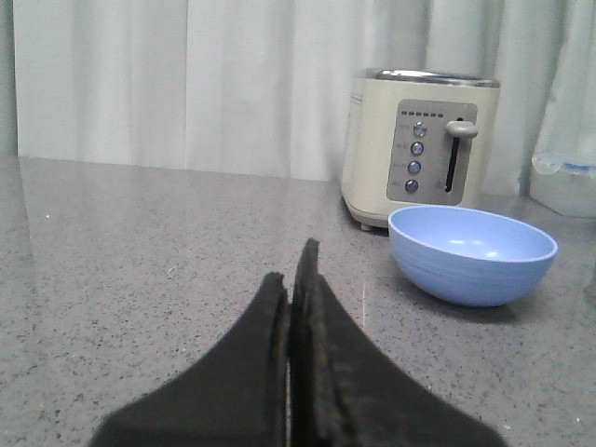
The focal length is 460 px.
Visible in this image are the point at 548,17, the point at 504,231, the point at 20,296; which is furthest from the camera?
the point at 548,17

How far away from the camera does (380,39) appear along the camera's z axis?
71.8 cm

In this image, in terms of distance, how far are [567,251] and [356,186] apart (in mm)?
248

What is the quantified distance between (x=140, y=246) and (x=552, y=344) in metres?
0.363

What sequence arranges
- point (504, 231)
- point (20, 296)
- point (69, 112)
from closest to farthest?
1. point (20, 296)
2. point (504, 231)
3. point (69, 112)

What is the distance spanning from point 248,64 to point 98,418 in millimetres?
592

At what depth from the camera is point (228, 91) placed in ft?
2.423

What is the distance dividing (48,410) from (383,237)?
14.56 inches

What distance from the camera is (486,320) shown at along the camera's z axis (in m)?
0.358

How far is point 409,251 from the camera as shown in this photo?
361 mm

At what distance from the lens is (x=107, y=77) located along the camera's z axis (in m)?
0.731

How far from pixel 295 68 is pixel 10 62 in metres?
0.446

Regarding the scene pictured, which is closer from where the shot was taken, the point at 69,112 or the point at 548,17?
the point at 548,17

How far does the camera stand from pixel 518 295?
34.9 centimetres

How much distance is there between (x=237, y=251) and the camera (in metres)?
0.455

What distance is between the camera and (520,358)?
1.023 ft

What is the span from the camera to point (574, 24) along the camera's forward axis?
0.691 metres

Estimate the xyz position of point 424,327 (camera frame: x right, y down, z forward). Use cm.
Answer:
(9.3, 9.1, 34.2)

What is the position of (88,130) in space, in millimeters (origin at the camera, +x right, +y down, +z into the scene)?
(-344, -121, 757)

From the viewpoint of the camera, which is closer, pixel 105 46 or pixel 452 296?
pixel 452 296

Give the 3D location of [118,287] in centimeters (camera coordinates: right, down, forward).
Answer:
(-14.4, 6.6, 37.0)

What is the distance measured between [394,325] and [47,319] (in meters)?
0.244
